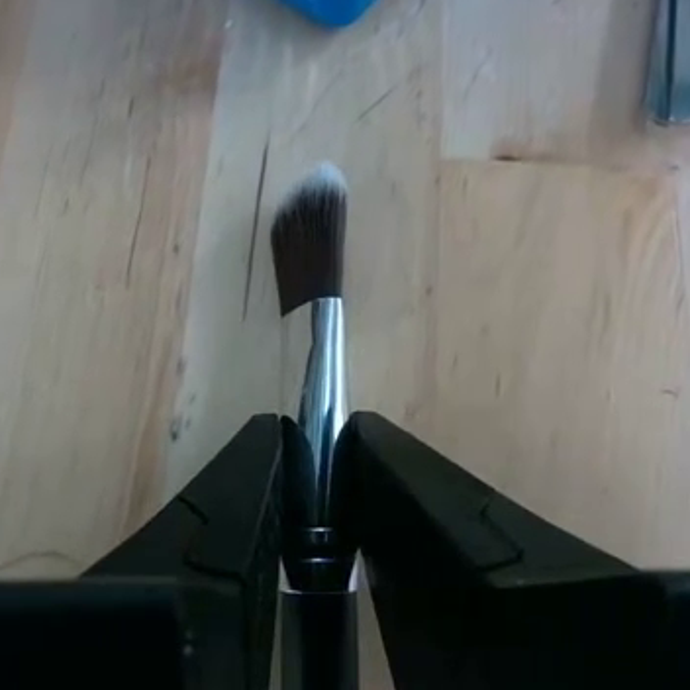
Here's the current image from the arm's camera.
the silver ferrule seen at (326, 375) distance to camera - 10.0 centimetres.
